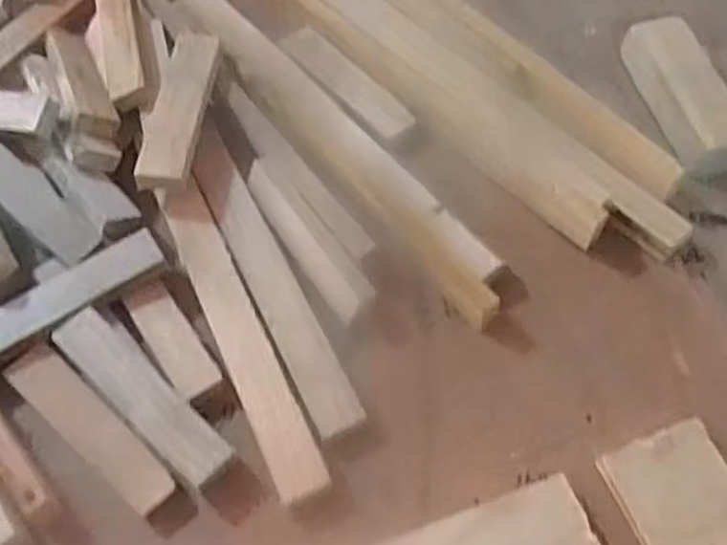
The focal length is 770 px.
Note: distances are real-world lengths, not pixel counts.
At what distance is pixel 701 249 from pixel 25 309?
540 millimetres

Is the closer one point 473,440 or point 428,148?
point 473,440

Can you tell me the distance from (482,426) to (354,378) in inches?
3.96

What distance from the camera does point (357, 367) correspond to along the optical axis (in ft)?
1.88

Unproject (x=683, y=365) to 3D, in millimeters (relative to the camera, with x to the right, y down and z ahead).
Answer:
(240, 70, 576)

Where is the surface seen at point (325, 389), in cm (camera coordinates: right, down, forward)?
(-2.8, 8.6, 56.0)

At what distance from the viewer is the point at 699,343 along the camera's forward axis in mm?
587

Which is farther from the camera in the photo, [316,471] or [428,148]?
[428,148]

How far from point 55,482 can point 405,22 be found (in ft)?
1.62

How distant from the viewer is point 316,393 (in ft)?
1.83

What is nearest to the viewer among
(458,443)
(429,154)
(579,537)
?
(579,537)

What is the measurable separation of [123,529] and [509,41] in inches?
20.44

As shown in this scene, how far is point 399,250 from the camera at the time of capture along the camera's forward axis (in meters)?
0.60

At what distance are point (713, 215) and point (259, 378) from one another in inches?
15.92

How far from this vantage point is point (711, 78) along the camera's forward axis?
26.68 inches

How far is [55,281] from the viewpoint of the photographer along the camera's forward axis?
1.913 feet

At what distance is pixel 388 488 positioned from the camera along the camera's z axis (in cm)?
53.4

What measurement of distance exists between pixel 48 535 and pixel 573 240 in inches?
17.65

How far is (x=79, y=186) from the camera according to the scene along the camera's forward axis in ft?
2.03

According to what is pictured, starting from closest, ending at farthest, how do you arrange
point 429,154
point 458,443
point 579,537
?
point 579,537 → point 458,443 → point 429,154

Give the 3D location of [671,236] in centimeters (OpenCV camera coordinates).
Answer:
(24.8, -2.9, 61.7)

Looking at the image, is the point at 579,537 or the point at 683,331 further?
the point at 683,331

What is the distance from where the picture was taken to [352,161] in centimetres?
63.6
